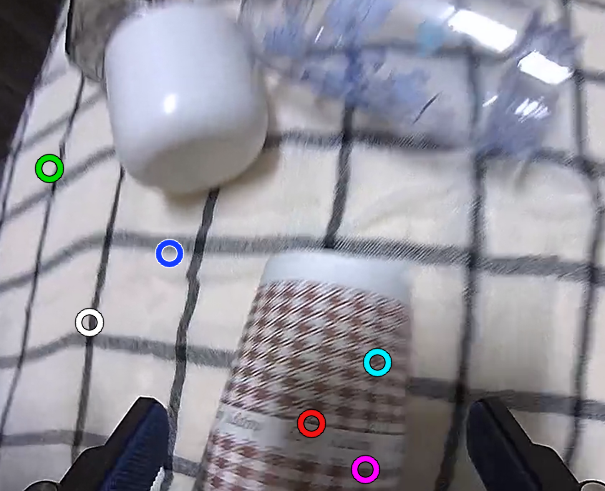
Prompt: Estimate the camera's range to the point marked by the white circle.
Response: 209 mm.

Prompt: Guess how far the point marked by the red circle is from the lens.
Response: 108 mm.

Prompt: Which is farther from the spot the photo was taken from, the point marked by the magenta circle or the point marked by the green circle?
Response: The point marked by the green circle.

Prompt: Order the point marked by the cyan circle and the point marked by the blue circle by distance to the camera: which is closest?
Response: The point marked by the cyan circle.

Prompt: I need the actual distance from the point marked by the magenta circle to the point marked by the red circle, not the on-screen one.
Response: 20 mm.

